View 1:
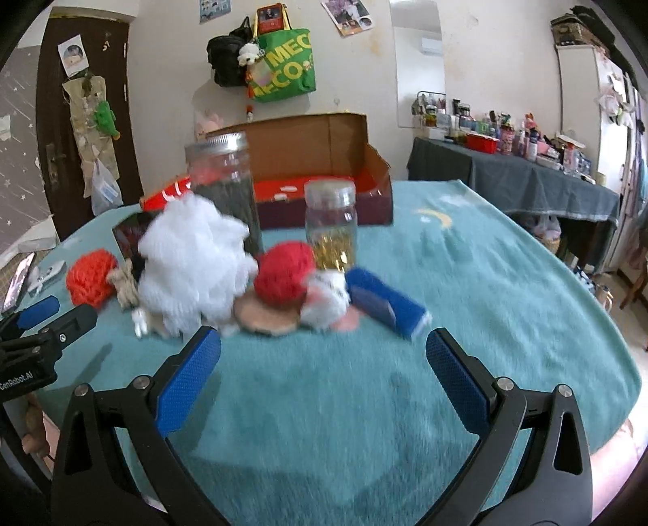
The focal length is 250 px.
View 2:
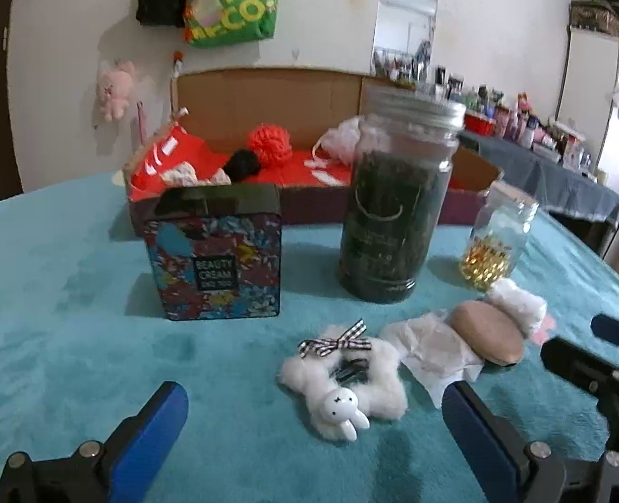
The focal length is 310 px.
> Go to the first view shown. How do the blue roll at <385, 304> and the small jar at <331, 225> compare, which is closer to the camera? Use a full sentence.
Between the blue roll at <385, 304> and the small jar at <331, 225>, the one that comes first in depth is the blue roll.
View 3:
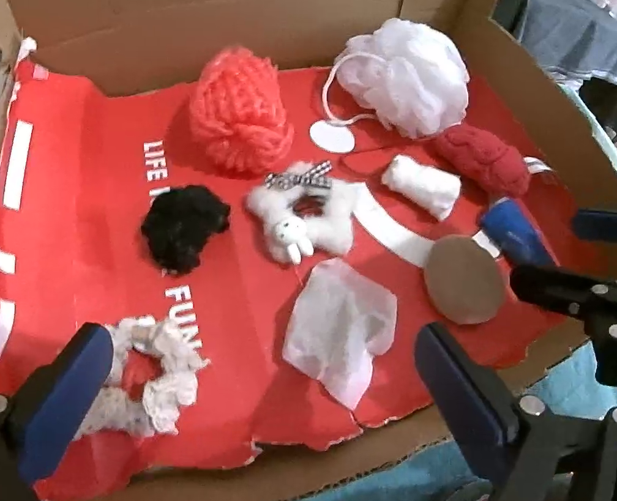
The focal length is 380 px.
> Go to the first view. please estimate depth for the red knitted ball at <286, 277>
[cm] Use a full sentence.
The z-distance from the camera to the red knitted ball at <286, 277> is 15.9 cm.
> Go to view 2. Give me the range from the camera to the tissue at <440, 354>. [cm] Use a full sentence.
The tissue at <440, 354> lies at roughly 14.3 cm from the camera.
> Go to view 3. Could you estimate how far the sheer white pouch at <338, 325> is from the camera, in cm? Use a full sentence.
From the lens, the sheer white pouch at <338, 325> is about 16.8 cm away.
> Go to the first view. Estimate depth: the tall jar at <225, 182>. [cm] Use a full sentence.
Relative to the camera, the tall jar at <225, 182> sits at a depth of 18.1 cm.
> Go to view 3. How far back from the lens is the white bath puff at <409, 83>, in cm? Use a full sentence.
The z-distance from the camera to the white bath puff at <409, 83> is 21.8 cm.
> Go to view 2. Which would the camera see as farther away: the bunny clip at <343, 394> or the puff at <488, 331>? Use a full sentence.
Between the bunny clip at <343, 394> and the puff at <488, 331>, the greater distance from the camera belongs to the puff.
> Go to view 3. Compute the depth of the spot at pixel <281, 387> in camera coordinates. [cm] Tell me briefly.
The depth of the spot at pixel <281, 387> is 16.4 cm.
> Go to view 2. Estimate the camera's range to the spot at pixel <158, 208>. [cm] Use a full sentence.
The spot at pixel <158, 208> lies at roughly 14.0 cm from the camera.
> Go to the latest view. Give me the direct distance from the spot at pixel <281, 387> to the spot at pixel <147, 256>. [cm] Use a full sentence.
The distance of the spot at pixel <281, 387> from the spot at pixel <147, 256> is about 9.6 cm.
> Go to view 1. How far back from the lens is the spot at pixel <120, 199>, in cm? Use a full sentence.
As far as I can tell, the spot at pixel <120, 199> is 106.2 cm from the camera.
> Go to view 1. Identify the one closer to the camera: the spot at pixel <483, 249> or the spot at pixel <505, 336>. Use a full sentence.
Comparing the spot at pixel <483, 249> and the spot at pixel <505, 336>, the smaller distance from the camera belongs to the spot at pixel <505, 336>.
